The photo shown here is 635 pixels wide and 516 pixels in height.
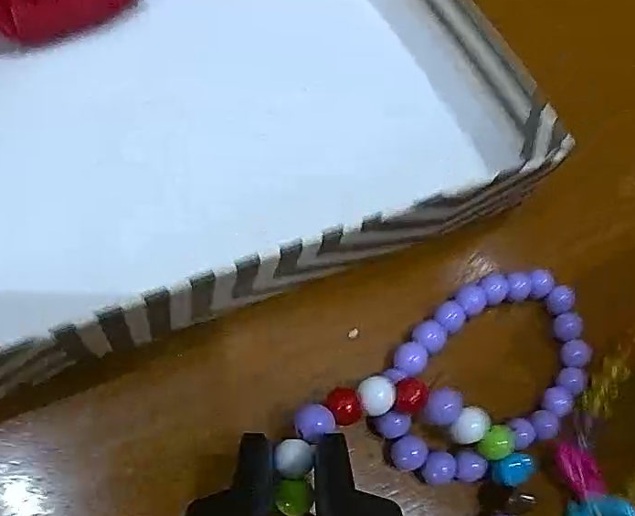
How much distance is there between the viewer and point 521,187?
0.530 feet

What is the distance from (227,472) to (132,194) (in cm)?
8.2

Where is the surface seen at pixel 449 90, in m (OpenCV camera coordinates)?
(0.048, -0.061, 0.195)

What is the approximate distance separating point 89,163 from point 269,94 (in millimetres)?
63

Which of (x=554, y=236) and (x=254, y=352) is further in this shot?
(x=554, y=236)

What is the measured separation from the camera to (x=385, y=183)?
17.6cm

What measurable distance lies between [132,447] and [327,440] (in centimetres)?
5.1

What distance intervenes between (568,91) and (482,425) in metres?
0.158

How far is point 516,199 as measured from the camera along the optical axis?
0.172 metres

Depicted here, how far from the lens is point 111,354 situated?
13.8 centimetres

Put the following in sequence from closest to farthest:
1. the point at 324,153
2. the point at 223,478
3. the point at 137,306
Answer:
the point at 137,306
the point at 223,478
the point at 324,153

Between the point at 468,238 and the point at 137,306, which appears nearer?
the point at 137,306

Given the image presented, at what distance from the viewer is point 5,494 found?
0.384ft

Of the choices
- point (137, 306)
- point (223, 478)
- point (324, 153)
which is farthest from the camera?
point (324, 153)

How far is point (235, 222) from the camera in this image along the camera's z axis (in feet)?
0.521

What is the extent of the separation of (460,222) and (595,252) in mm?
62

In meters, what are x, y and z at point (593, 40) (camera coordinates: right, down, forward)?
(0.139, -0.112, 0.244)

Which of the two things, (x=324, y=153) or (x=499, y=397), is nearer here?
(x=499, y=397)

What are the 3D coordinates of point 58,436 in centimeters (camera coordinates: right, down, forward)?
(-6.6, 4.4, 12.7)

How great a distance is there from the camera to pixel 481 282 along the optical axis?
6.44 inches

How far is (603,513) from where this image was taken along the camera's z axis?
134mm

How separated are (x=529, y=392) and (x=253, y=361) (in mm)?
83

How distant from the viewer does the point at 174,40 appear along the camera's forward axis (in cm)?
18.4
